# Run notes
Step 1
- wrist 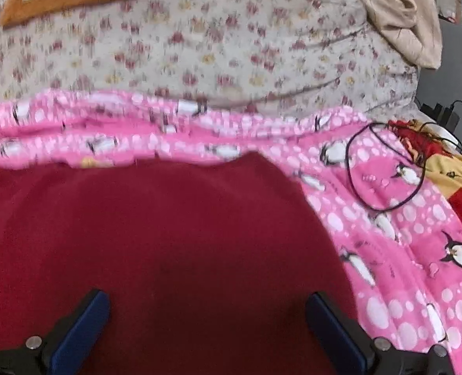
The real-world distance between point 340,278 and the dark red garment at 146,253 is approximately eleven centimetres.
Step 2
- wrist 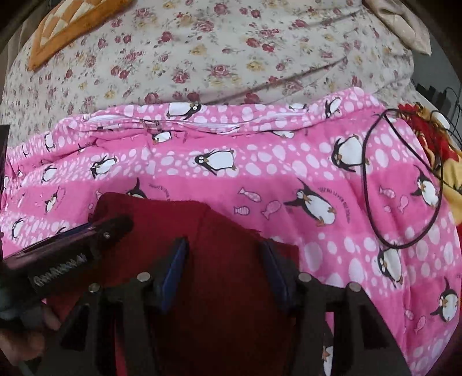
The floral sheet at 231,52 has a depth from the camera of twenty-two centimetres.
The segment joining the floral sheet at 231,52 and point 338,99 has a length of nineteen centimetres.
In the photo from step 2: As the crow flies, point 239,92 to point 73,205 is twenty-nine centimetres.
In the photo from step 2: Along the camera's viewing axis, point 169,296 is seven centimetres out.
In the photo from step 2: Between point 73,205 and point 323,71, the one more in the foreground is point 73,205.
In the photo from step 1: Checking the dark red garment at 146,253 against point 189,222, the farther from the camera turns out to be point 189,222.
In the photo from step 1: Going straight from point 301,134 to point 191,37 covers twenty-eight centimetres.
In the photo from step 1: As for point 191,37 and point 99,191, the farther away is point 191,37.
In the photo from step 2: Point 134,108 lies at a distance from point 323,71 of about thirty-two centimetres.
